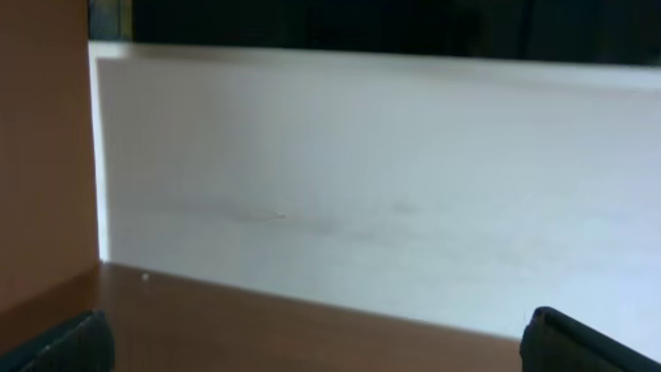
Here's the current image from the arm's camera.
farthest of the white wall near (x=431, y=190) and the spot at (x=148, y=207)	the spot at (x=148, y=207)
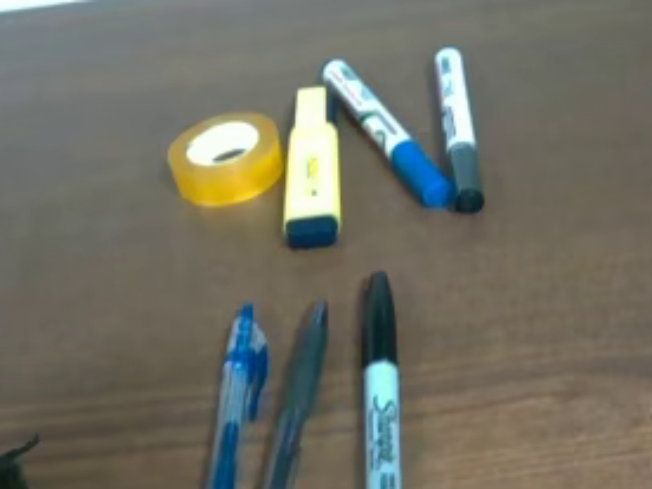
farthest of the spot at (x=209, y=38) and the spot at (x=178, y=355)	the spot at (x=209, y=38)
